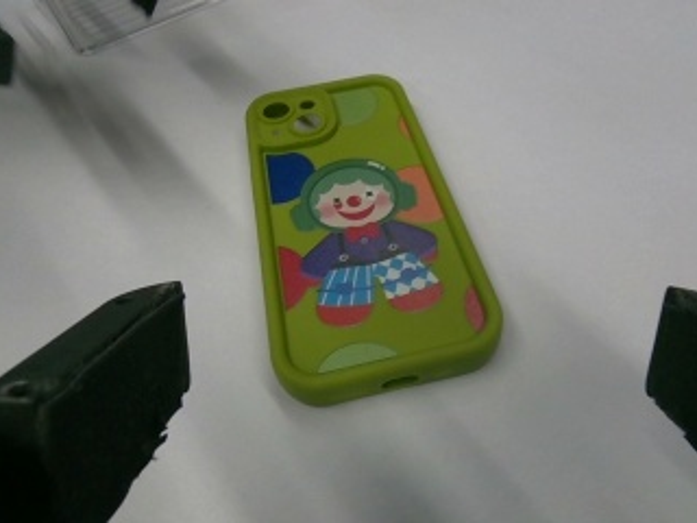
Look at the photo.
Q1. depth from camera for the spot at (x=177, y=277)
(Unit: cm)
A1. 18.8 cm

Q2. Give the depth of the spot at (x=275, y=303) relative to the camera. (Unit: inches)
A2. 6.3 in

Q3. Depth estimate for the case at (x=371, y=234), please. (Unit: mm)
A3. 176 mm

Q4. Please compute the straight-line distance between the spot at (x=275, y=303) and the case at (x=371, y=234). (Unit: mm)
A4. 44 mm

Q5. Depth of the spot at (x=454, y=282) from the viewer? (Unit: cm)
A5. 16.1 cm

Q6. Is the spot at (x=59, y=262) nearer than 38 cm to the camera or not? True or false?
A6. True

